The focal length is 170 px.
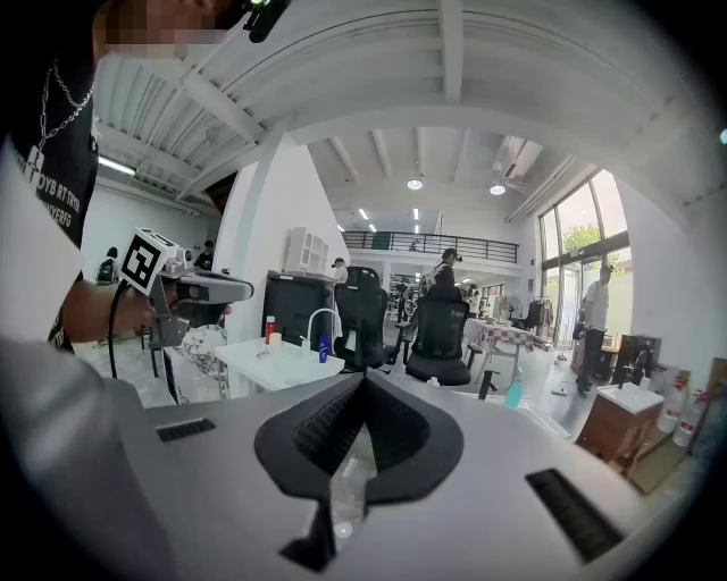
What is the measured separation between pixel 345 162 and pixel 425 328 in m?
6.989

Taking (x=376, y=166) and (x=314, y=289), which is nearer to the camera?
(x=314, y=289)

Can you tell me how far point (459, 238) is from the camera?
6080 millimetres

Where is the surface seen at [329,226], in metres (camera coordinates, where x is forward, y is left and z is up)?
(3.936, 0.867, 1.516)

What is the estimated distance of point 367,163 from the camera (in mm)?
6227

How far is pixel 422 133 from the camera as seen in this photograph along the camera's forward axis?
404.9 cm

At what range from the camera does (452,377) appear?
1092 mm

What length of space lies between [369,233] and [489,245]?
4.852 meters

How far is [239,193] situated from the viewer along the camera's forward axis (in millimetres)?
1713

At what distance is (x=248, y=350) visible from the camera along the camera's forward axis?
3.293ft

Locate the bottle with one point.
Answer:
(514,394)

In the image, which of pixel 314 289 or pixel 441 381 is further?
pixel 314 289

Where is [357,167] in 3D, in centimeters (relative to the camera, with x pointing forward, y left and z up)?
(639.4, 37.5, 519.8)

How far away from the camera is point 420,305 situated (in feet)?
5.572

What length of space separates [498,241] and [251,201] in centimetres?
768.2

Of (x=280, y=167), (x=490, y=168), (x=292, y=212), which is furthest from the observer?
(x=490, y=168)

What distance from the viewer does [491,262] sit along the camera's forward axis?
218.69 inches

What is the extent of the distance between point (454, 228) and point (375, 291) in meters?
6.630
